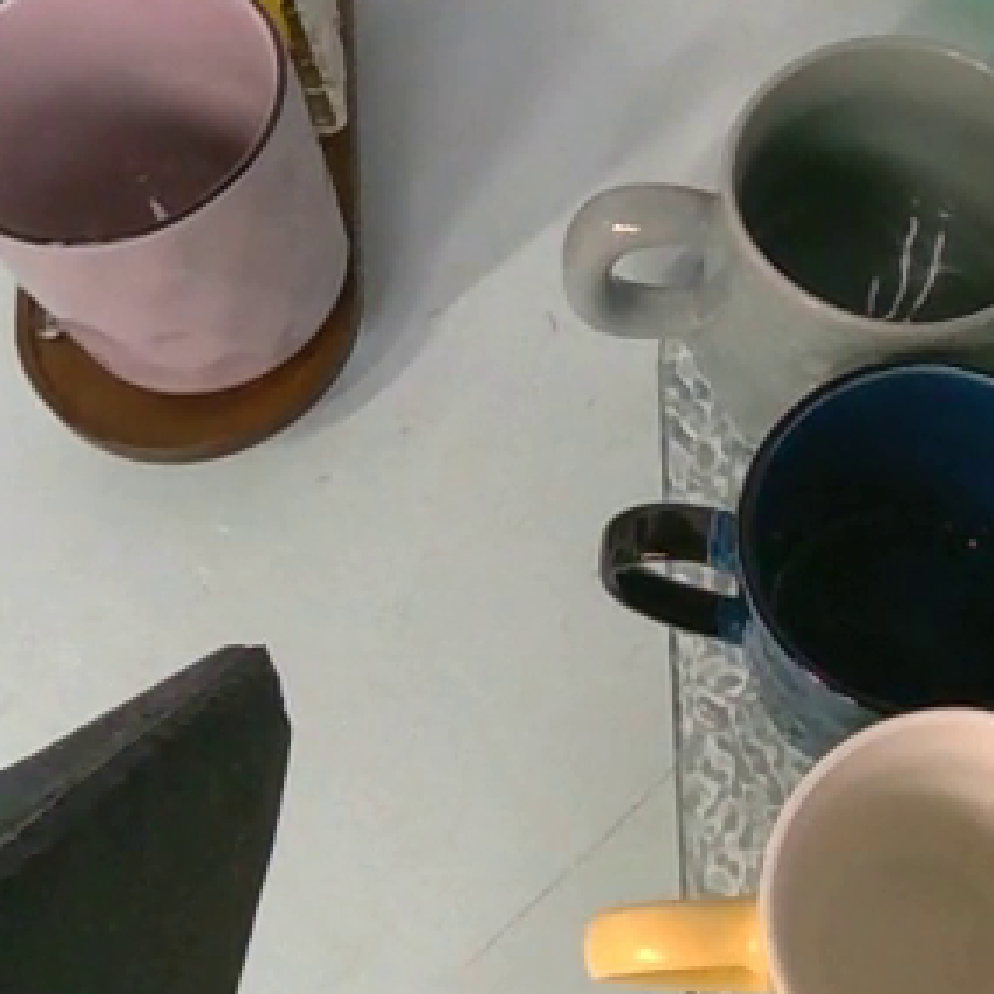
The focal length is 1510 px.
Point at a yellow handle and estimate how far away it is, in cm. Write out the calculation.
Pixel: (677, 943)
Opposite edges: (586, 945), (761, 945)
Size in pixels = 761 − 586 = 175 px
Real size ≈ 3.6 cm
Depth = focal length × real size ÷ size in pixels = 1510 × 3.6 ÷ 175 = 31.1 cm
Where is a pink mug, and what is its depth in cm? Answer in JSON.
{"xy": [110, 120], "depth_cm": 41.3}
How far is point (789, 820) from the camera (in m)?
0.298
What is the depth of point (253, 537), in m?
0.436
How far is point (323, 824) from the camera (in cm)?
40.3
